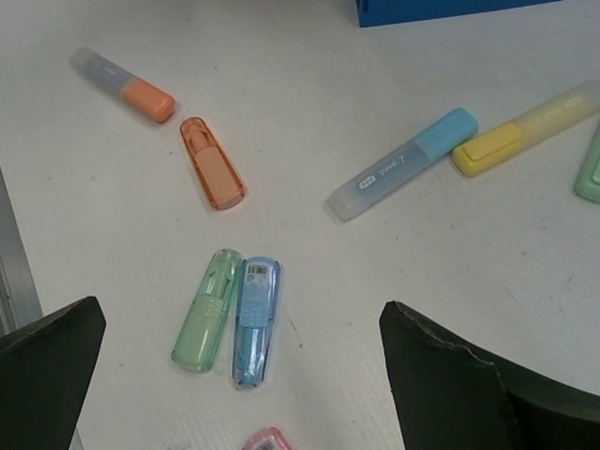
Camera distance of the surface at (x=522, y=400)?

7.7cm

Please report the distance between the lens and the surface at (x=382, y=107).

39.0cm

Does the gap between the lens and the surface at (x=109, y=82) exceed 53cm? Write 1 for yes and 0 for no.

0

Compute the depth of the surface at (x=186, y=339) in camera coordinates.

30.5cm

